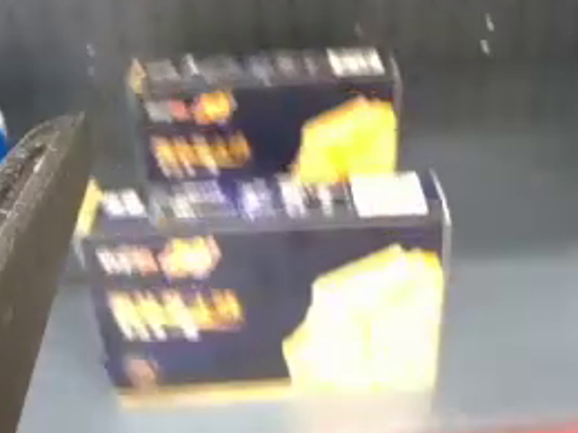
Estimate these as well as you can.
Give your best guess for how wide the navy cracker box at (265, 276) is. 15.8 centimeters
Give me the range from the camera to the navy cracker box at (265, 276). 33.2 centimeters
